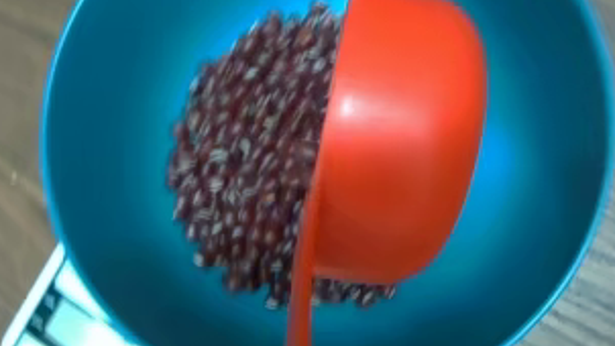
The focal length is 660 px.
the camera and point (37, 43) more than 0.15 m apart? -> Yes.
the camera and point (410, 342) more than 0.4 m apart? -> No.
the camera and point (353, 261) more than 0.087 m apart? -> Yes.
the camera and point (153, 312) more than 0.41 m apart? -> No.
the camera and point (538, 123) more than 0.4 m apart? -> No.
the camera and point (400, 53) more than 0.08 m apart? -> Yes.
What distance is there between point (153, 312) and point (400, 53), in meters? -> 0.129
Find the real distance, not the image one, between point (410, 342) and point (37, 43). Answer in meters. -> 0.227
